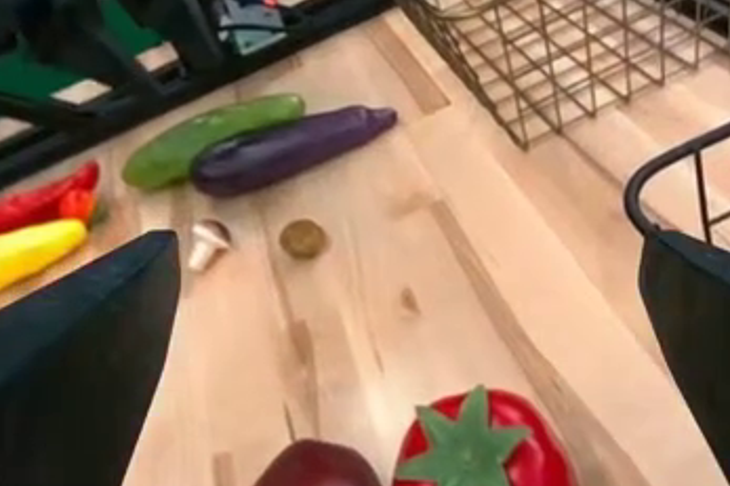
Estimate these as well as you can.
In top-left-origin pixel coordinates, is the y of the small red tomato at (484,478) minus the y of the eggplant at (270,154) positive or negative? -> positive
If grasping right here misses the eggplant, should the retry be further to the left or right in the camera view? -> left
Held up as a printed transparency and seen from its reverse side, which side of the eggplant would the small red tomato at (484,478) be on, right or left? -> left
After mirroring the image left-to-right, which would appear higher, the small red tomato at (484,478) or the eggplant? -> the eggplant
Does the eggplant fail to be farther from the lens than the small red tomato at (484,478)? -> no
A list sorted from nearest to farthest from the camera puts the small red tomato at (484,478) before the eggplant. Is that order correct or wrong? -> correct
